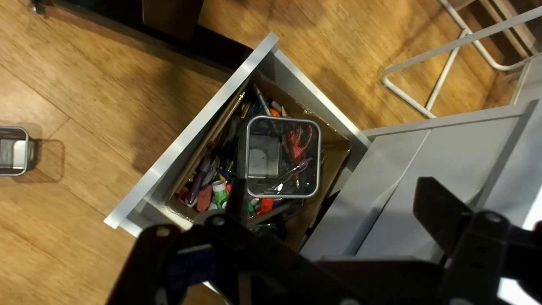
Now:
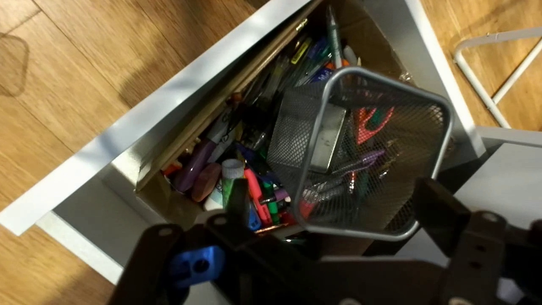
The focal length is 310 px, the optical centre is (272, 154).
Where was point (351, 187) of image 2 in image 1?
[297, 184]
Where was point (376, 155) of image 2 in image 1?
[307, 161]
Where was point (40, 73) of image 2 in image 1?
[74, 162]
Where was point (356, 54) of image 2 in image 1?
[279, 104]
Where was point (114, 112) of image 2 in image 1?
[131, 179]
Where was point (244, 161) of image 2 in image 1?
[225, 180]
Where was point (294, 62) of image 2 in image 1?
[242, 117]
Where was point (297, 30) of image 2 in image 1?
[240, 99]
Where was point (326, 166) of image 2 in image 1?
[275, 174]
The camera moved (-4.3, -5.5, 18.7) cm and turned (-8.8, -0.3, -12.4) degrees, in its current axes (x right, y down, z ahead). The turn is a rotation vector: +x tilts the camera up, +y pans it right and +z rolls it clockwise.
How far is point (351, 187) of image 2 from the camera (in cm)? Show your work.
In image 1: (297, 184)
Lens distortion: small
Corrected for the turn = (297, 184) rotated by (8.8, 0.3, 12.4) degrees = (297, 141)
Disparity in x = 297 - 351 = -54 px
Pixels from centre = 297 - 272 = 25 px
Depth = (focal length * move right - pixels from centre * move ahead) / disparity = (310 * (-4.3) - 25 * 18.7) / (-54) = (-1333 - 467.5) / (-54) = -1800.5 / (-54) = 33.3 cm
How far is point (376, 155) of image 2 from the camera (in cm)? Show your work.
In image 1: (307, 161)
Lens distortion: small
Corrected for the turn = (307, 161) rotated by (8.8, 0.3, 12.4) degrees = (312, 121)
Disparity in x = 312 - 376 = -64 px
Pixels from centre = 312 - 272 = 40 px
Depth = (focal length * move right - pixels from centre * move ahead) / disparity = (310 * (-4.3) - 40 * 18.7) / (-64) = (-1333 - 748) / (-64) = -2081 / (-64) = 32.5 cm
